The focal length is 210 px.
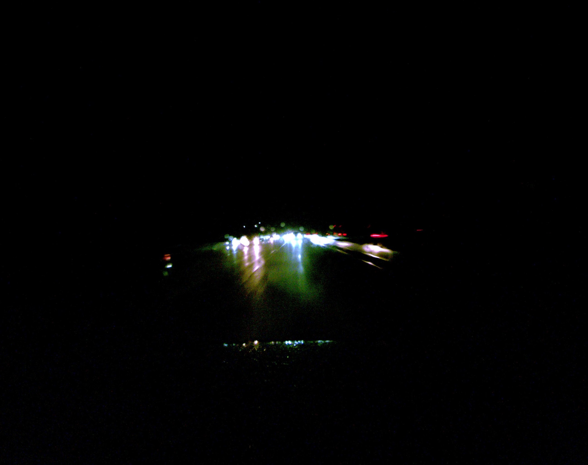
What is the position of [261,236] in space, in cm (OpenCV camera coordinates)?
(-617, 21, 3824)

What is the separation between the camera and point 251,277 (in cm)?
817

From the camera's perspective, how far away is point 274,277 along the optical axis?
776cm

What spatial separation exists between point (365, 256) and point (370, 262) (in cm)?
109

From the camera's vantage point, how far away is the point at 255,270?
31.5ft

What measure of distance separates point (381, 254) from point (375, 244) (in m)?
5.60

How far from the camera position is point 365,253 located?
400 inches

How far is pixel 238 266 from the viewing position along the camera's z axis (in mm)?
11105

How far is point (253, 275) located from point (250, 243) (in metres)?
27.1

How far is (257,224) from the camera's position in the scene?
35.7m

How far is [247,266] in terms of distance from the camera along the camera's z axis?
1086cm

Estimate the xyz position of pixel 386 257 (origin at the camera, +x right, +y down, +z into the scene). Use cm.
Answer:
(341, 85, 771)

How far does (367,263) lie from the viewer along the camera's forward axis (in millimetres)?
9479

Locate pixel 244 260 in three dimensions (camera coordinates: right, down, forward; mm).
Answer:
(-3358, 1690, 13593)

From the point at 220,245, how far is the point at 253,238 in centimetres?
1691

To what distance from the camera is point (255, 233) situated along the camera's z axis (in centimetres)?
3514
